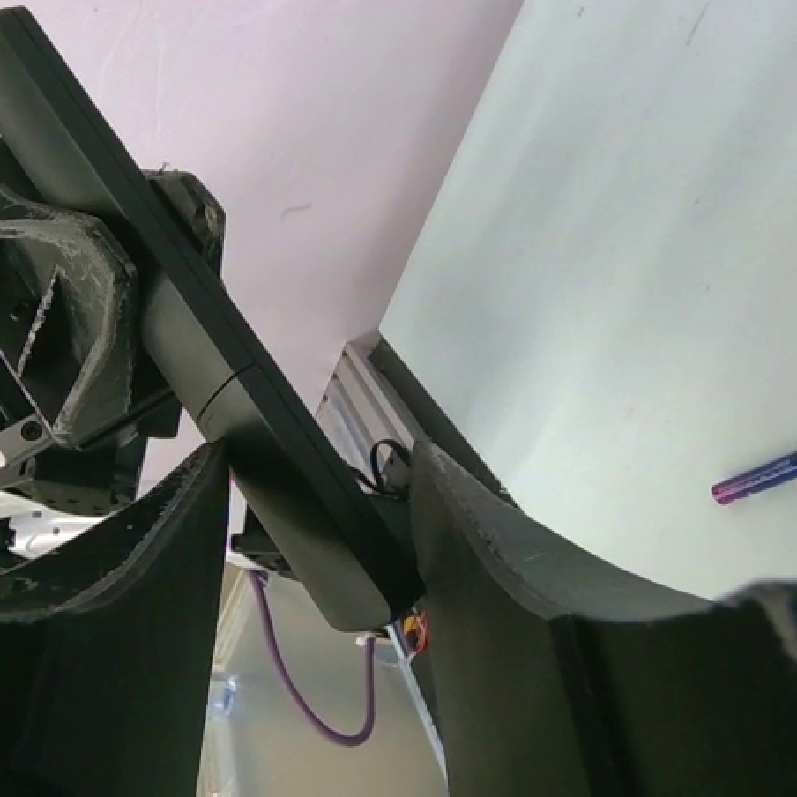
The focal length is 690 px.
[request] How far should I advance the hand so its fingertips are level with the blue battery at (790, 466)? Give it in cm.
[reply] 7.3 centimetres
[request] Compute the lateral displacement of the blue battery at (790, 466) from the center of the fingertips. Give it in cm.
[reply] 20.0 centimetres to the right
